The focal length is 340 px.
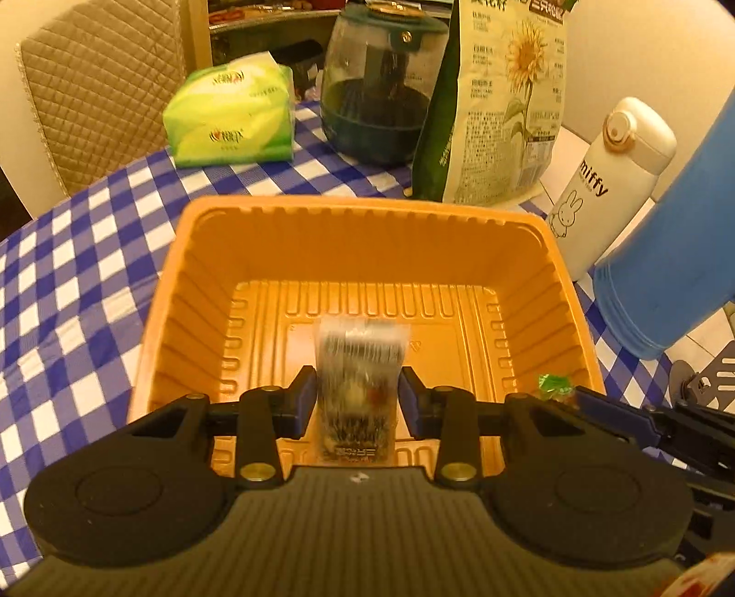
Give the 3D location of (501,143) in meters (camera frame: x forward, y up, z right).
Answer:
(0.275, 0.136, 0.131)

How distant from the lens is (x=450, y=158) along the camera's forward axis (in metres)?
0.260

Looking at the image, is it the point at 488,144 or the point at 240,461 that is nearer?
the point at 240,461

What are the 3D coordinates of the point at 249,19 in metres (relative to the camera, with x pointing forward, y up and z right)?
(0.539, 0.584, -0.237)

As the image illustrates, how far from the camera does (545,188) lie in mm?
377

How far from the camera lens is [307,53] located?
0.899 m

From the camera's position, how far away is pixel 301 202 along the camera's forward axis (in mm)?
221

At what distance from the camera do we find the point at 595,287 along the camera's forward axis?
298 millimetres

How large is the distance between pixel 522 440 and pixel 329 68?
1.088 feet

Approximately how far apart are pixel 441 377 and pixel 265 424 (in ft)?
0.578

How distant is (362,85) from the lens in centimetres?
26.9

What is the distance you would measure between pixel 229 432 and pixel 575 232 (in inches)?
11.58

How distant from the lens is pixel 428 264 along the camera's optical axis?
25.8 cm

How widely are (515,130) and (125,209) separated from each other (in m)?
0.396

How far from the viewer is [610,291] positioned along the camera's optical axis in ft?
0.902

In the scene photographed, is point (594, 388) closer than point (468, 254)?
Yes

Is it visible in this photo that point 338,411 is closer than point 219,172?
Yes

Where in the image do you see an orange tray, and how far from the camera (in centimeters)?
(368, 239), 23.9 centimeters

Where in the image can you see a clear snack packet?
[356, 391]
